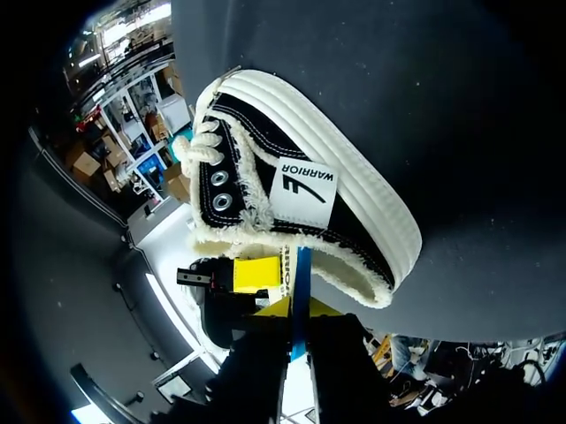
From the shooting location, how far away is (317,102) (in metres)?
0.106

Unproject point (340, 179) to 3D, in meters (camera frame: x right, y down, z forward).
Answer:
(0.024, -0.024, 0.094)

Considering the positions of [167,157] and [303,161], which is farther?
[167,157]

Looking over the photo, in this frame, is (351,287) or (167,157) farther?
(167,157)

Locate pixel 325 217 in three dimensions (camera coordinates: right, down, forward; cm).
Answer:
(1.4, -0.4, 9.0)

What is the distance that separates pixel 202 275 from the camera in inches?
6.95

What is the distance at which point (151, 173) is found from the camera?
2364 mm

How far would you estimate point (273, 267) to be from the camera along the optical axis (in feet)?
0.395

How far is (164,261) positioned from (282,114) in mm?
3696

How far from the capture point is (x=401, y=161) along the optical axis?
89 mm

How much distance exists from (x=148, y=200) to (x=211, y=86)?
3949 mm

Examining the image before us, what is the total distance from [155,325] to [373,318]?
333.7cm

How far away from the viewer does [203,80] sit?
20.1 centimetres

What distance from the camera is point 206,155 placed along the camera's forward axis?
4.17 inches

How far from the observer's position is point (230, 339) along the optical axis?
17.6 cm

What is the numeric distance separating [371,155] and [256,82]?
101 mm
